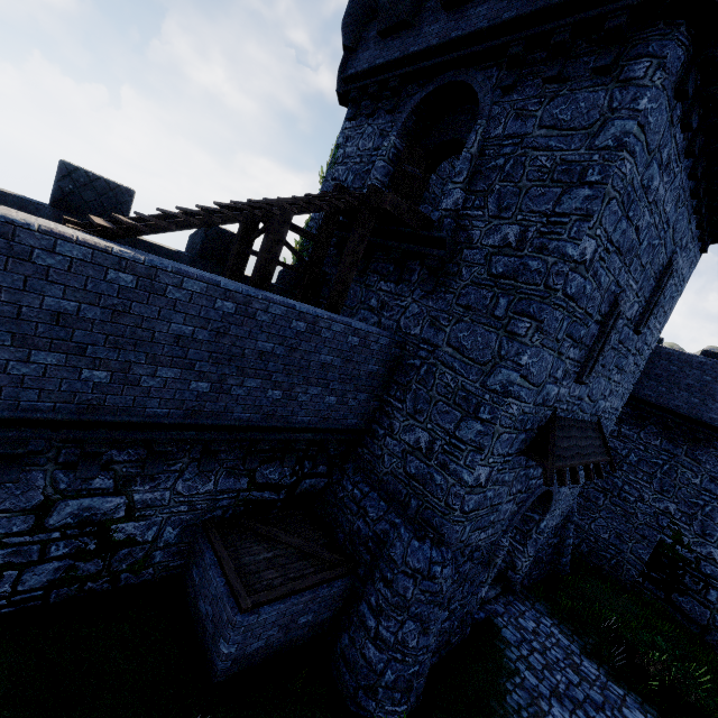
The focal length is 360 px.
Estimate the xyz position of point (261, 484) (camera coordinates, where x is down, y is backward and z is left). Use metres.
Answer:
(3.02, -8.68, 2.35)

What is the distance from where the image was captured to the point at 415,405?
8750mm

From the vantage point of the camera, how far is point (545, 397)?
8.24 metres

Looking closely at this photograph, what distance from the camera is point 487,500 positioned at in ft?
27.3

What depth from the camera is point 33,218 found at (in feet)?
15.4

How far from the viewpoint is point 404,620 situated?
7188 millimetres

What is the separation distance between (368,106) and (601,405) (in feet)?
41.1

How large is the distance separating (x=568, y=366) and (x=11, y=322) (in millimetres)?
10073

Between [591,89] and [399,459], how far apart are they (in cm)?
868

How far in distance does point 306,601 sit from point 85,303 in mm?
6795

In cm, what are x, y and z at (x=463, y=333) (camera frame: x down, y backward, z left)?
(-57, -812, -237)

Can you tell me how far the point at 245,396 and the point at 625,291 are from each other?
931 cm

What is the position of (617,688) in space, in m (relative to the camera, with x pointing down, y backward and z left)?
(8.96, -9.77, -7.04)

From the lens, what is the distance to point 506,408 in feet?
24.1

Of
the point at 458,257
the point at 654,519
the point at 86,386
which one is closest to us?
the point at 86,386

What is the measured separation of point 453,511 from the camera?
7.73 metres

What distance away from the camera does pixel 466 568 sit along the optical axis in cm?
857

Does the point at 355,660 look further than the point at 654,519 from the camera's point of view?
No

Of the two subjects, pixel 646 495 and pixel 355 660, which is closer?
pixel 355 660

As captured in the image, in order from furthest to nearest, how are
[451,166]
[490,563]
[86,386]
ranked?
[451,166] > [490,563] > [86,386]

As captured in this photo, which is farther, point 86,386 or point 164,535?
point 164,535

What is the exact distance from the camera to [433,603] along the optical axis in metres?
7.33

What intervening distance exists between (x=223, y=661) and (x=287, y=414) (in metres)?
4.53
